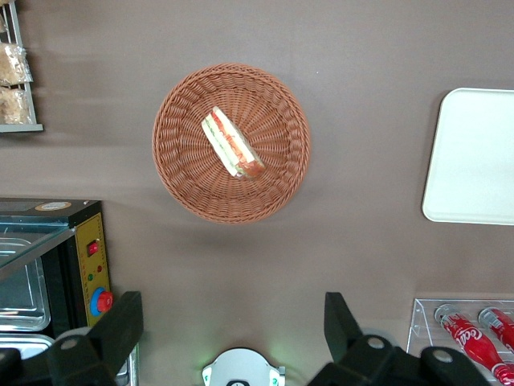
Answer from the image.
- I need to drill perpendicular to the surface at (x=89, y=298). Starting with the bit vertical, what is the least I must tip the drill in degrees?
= 90
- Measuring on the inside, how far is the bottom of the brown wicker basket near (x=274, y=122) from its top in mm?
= 43
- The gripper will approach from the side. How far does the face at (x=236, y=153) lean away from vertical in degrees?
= 50
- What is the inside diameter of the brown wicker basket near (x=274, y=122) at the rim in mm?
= 273
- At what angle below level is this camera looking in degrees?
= 76
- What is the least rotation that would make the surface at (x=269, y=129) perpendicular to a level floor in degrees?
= 88
